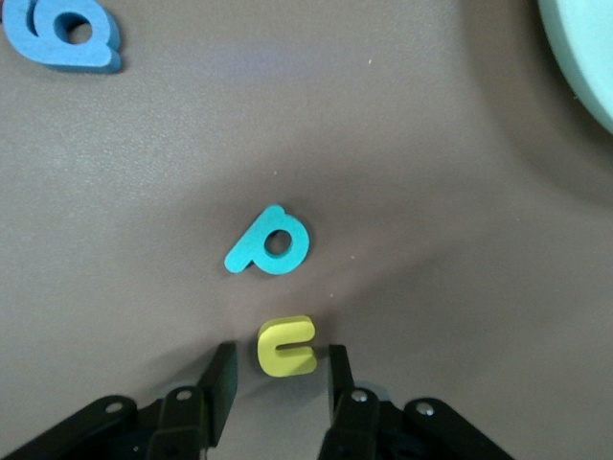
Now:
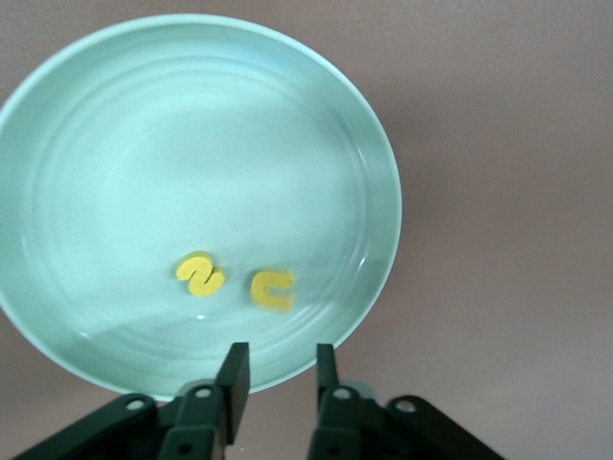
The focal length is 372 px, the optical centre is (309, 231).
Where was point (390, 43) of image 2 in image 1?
out of view
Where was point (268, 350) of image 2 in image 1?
out of view
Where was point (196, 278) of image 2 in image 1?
out of view
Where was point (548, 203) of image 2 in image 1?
out of view
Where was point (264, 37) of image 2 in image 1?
out of view
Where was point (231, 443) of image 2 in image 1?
on the gripper
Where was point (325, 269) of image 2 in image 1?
out of view
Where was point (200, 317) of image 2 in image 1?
out of view
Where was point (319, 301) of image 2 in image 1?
out of view
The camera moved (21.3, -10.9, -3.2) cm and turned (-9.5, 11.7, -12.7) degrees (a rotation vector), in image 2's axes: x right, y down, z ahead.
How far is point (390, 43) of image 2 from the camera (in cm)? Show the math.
Same point in image 1: out of view, so can't triangulate
Estimated depth ≈ 20.1 cm
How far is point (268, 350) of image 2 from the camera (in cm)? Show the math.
Same point in image 1: out of view, so can't triangulate
Estimated depth ≈ 23.1 cm
